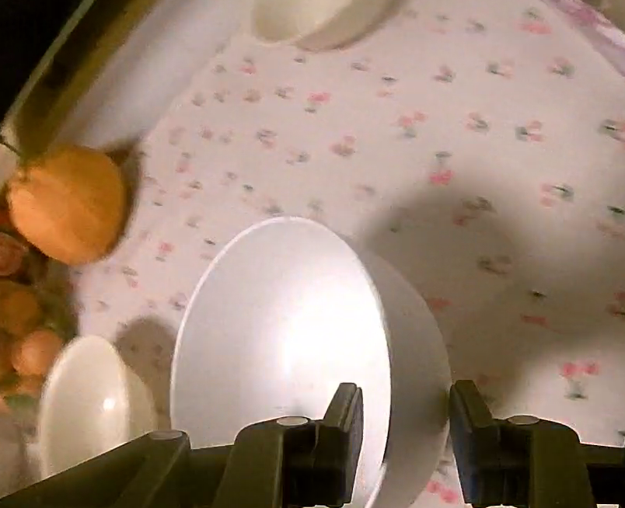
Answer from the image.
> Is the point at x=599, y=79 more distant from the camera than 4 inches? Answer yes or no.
Yes
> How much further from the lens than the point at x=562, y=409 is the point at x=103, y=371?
6.8 inches farther.
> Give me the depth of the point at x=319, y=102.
It's roughly 13.0 inches from the lens.
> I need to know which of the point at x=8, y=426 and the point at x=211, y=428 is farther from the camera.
That would be the point at x=8, y=426.
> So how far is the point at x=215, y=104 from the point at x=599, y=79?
About 10.8 inches, straight-line.
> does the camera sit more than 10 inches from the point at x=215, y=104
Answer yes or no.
Yes
